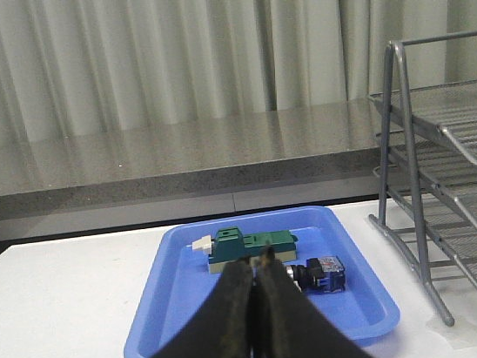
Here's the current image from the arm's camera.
> does the gripper need to shift left to line up with the button at (323, 273)
nope
> how do i move the hand so it points straight at the blue tray at (169, 314), left/right and up/down
left by 3.5 inches, then down by 9.1 inches
> Distance the end effector must still advance to come level with the blue tray at (169, 314)?
approx. 12.3 inches
